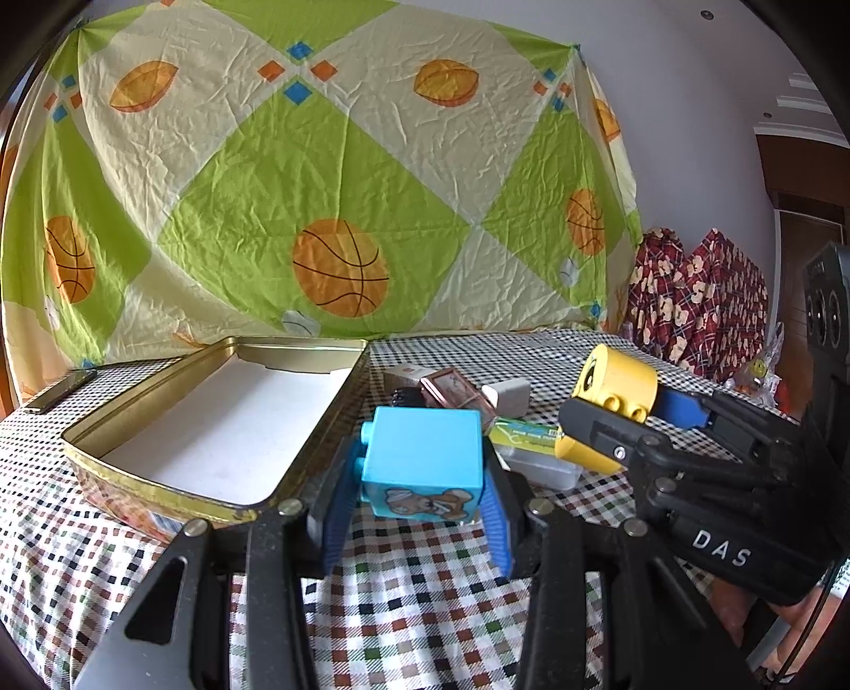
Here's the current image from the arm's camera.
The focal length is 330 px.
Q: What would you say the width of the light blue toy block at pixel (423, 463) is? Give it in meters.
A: 0.038 meters
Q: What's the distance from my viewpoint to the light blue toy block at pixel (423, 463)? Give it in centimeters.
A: 9.9 centimeters
